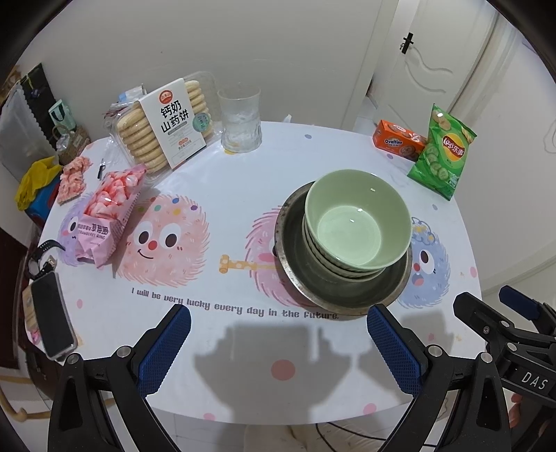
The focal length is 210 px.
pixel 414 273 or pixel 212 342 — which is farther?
pixel 414 273

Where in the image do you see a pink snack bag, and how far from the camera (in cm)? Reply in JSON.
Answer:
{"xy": [104, 216], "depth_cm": 23.0}

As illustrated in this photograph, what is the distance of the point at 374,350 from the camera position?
25.1 centimetres

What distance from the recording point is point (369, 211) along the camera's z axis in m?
0.26

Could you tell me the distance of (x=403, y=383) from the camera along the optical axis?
0.209 feet

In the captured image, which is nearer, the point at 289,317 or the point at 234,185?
the point at 289,317

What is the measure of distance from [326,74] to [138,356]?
3.602 ft

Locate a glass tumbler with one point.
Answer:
[242,120]

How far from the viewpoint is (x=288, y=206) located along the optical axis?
0.878 ft

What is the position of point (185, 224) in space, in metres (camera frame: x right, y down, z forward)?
(-0.144, -0.030, 0.306)

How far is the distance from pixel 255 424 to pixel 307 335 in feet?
0.47

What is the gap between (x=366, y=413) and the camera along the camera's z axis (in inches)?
8.30

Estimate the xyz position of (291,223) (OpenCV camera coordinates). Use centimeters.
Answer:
(1.5, -2.6, 26.6)

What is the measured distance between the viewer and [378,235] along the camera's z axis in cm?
24.8

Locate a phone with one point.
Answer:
(52, 316)

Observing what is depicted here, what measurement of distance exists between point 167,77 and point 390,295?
117.4 centimetres

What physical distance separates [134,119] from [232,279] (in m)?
0.30

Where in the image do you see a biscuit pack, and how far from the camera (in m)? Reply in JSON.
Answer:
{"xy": [167, 129], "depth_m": 0.288}

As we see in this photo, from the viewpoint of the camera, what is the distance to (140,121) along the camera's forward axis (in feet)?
0.81

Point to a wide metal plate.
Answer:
[313, 289]

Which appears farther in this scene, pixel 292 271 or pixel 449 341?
pixel 449 341

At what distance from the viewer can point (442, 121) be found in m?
0.30
